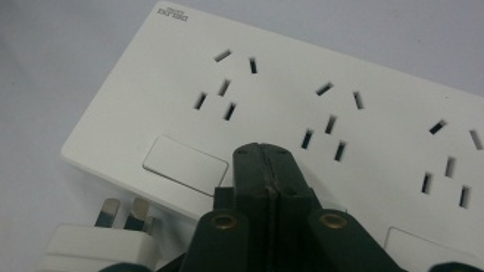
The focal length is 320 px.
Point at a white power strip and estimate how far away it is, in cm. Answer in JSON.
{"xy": [420, 155], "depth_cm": 11.4}
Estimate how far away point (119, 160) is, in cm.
12.0
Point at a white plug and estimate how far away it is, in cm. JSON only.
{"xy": [86, 249], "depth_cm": 9.9}
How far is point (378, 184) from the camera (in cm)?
11.1
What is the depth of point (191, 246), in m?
0.062
